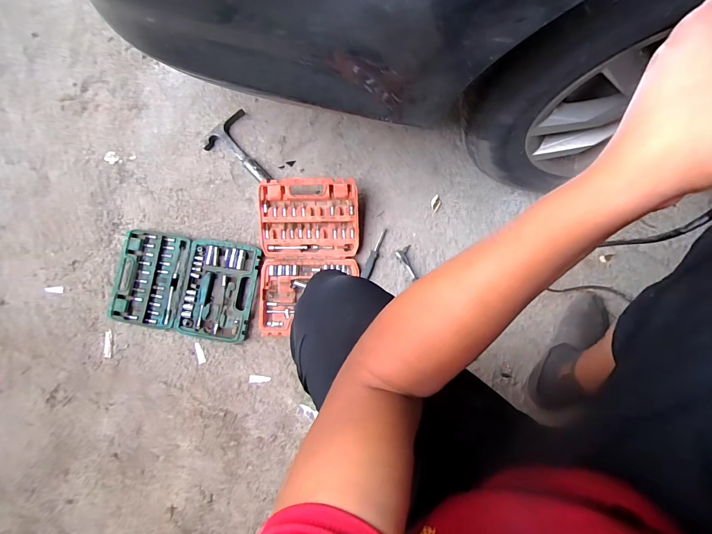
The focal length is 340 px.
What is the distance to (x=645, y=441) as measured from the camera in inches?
15.63

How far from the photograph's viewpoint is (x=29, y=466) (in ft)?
3.044

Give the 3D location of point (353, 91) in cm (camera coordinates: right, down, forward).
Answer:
(-0.4, -25.0, 48.8)

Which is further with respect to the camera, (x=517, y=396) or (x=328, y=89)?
(x=517, y=396)

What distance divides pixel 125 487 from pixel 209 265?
23.76 inches

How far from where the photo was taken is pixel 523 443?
45.4cm

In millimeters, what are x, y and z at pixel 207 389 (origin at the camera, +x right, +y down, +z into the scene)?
(-385, 319, 891)

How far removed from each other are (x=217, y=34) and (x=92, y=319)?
0.871 meters

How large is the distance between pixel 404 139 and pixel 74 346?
3.474 ft

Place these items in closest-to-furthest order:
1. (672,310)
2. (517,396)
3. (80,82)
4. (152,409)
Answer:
1. (672,310)
2. (517,396)
3. (152,409)
4. (80,82)

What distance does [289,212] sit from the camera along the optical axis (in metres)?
0.879

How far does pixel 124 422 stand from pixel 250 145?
0.818 m

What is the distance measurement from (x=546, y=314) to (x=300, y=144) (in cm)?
77.7

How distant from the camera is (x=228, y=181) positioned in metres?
0.973

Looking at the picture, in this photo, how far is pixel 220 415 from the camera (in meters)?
0.882

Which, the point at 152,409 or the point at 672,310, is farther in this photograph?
the point at 152,409

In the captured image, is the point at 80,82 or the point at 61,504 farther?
the point at 80,82

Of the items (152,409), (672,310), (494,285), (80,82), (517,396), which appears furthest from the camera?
(80,82)

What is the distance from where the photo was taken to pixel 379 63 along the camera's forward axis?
42.7 centimetres

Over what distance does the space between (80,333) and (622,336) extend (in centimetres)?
125.5

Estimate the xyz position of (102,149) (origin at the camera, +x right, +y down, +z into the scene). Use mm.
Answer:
(-782, -363, 1054)

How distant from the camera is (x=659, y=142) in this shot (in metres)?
0.194

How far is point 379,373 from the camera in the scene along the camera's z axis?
298mm
